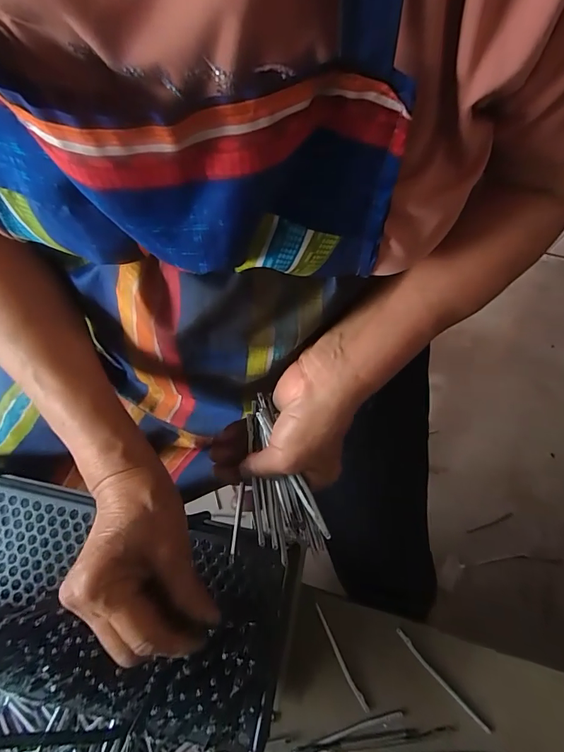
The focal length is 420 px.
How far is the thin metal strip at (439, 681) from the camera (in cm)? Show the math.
Opposite edges: (396, 629), (490, 734)
Physical size ≈ 12.9 cm
Size in pixels = √((490 − 396)² + (734 − 629)²) = 141 px
Depth = focal length × physical size / size in pixels = 420 × 12.9 / 141 = 38.4 cm
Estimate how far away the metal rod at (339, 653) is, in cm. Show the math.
Opposite edges: (315, 604), (369, 713)
Physical size ≈ 11.5 cm
Size in pixels = √((369 − 315)² + (713 − 604)²) = 122 px
Depth = focal length × physical size / size in pixels = 420 × 11.5 / 122 = 39.6 cm
